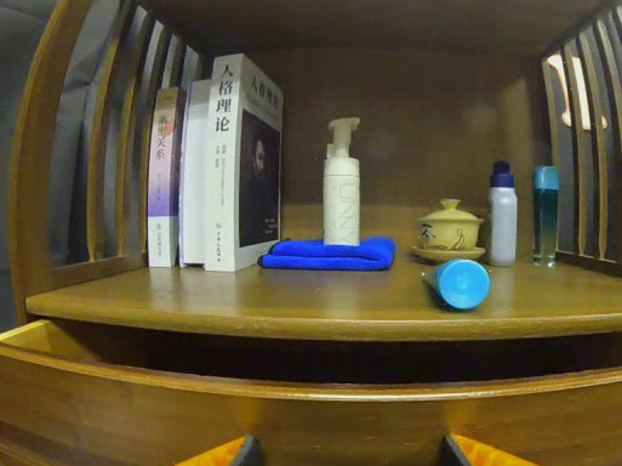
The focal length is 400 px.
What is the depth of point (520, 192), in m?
0.532
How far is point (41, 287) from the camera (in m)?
0.235
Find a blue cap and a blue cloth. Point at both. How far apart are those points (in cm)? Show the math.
Blue cap: pixel (462, 280), depth ≈ 22.4 cm
Blue cloth: pixel (295, 254), depth ≈ 40.4 cm
Difference across the image ≈ 12.6 cm
Depth difference = 40.4 - 22.4 = 18.0 cm
Straight-line distance = sqrt(difference across the image^2 + depth difference^2) = sqrt(12.6^2 + 18.0^2) = 22.0 cm
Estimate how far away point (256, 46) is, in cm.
48.4
